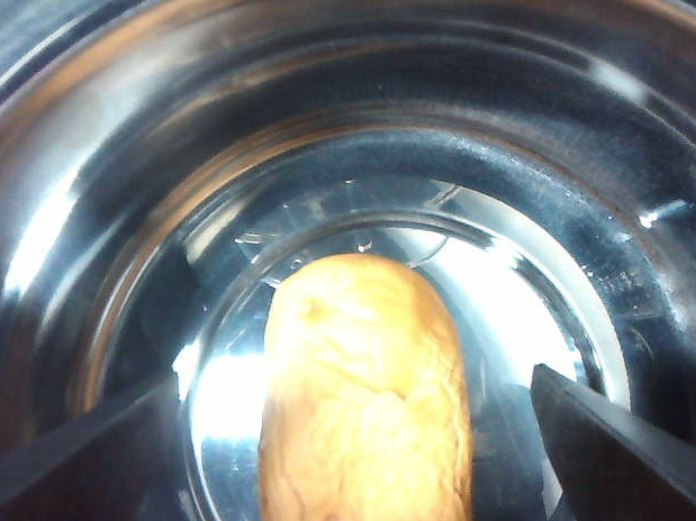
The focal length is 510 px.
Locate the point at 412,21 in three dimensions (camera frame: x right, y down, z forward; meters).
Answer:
(0.015, -0.054, 0.116)

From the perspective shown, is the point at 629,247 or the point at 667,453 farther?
the point at 629,247

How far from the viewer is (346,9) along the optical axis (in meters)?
0.112

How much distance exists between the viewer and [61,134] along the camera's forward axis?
4.46 inches

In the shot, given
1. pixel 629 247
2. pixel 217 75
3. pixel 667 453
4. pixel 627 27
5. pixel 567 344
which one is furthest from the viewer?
pixel 567 344

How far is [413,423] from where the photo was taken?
105mm

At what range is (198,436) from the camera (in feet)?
0.544

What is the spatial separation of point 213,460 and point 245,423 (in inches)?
0.59

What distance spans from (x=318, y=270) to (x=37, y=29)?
7.4cm

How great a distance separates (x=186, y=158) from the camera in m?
0.141

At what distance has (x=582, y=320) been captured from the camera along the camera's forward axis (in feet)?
0.541

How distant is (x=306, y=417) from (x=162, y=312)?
0.076 m

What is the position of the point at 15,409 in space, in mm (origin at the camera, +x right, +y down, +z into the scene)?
(-83, 37, 128)

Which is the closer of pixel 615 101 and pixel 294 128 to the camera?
pixel 615 101

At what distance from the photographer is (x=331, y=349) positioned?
0.112 meters

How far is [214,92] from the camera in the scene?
127 millimetres

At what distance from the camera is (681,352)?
5.44 inches

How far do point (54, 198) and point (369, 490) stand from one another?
96 mm

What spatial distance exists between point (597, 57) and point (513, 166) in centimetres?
4.3

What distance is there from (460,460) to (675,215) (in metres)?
0.081

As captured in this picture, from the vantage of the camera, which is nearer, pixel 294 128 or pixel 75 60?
pixel 75 60

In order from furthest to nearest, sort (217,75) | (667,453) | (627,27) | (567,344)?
(567,344)
(217,75)
(627,27)
(667,453)

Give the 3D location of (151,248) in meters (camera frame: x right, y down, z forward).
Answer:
(-0.059, -0.004, 0.154)
